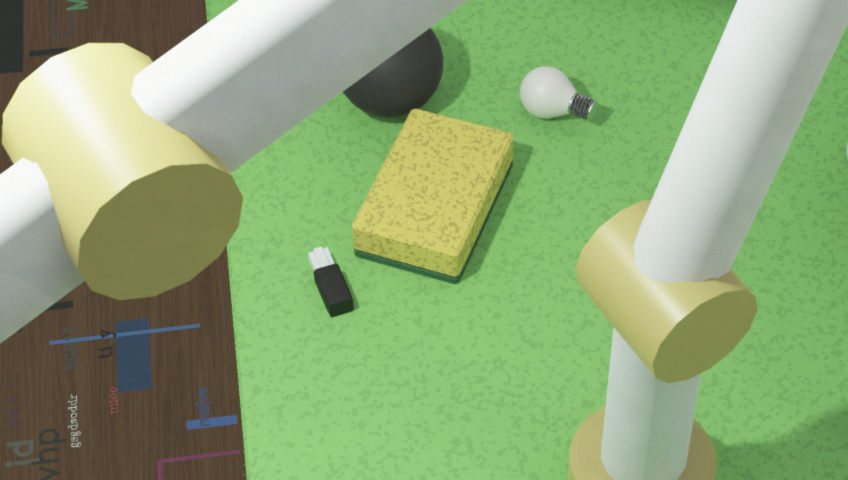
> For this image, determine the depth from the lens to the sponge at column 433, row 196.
42.1 in
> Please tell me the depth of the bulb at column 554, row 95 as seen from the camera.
44.3 in
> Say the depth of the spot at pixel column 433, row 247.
41.2 in
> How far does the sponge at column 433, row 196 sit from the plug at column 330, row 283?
3.1 in
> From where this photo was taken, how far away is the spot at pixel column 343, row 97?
45.7 in
